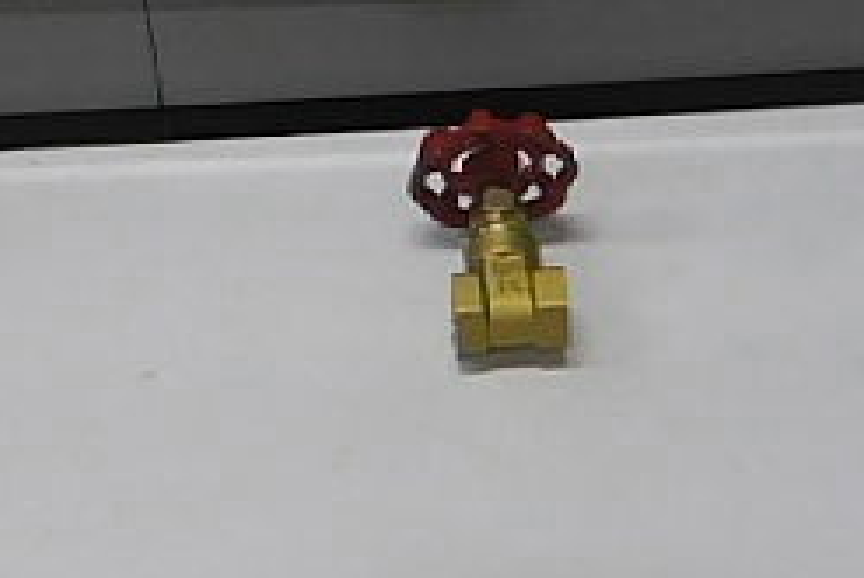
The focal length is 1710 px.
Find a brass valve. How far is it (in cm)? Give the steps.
Position in the image: (491, 176)
Edges: (493, 117), (493, 352)
Span in pixels = 352 − 117 = 235 px
Physical span ≈ 7.2 cm
Depth = focal length × physical span / span in pixels = 1710 × 7.2 / 235 = 52.4 cm
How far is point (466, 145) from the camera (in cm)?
52.0
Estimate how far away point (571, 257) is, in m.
0.543
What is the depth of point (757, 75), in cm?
60.6
